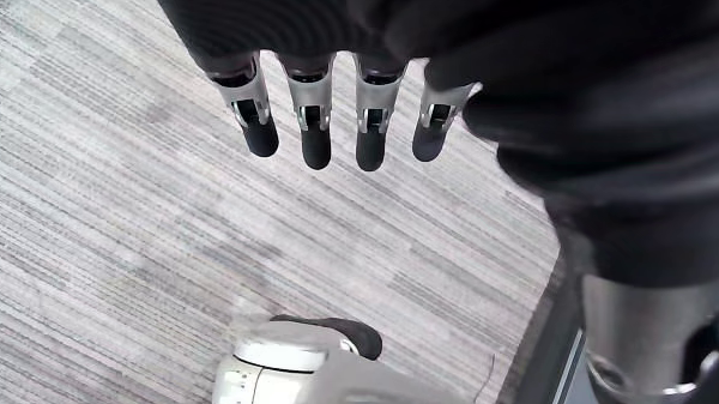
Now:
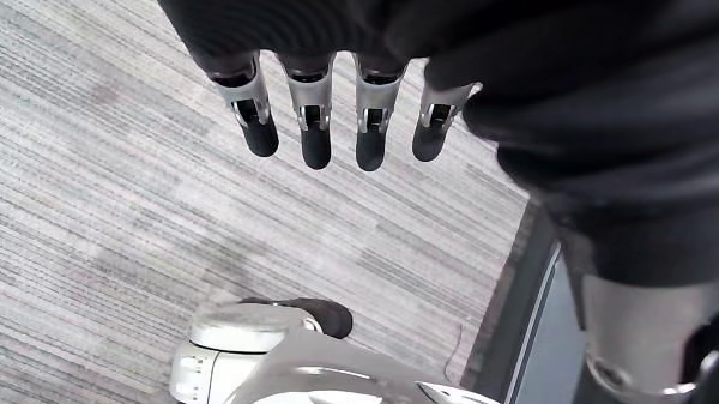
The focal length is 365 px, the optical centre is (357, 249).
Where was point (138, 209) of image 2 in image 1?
[182, 223]
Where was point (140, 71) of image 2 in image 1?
[192, 92]
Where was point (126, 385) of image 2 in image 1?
[159, 394]
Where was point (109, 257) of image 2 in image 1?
[152, 268]
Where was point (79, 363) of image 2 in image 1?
[117, 369]
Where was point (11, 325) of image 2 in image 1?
[57, 328]
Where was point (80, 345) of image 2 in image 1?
[120, 352]
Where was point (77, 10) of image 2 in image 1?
[137, 34]
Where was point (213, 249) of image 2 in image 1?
[250, 265]
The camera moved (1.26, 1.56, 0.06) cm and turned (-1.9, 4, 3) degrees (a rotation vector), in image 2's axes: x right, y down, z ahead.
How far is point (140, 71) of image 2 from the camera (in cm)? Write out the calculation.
In image 1: (192, 92)
Lens distortion: small
Corrected for the turn = (192, 92) rotated by (1.9, -4, -3) degrees = (149, 81)
Disparity in y = 81 − 71 = 10 px
Pixels from centre = 81 − 249 = -168 px
Depth = (focal length × move down − pixels from centre × move ahead) ÷ disparity = (365 × 1.56 − (-168) × 0.06) ÷ 10 = (569.4 − (-10.08)) ÷ 10 = 579.48 ÷ 10 = 57.9 cm
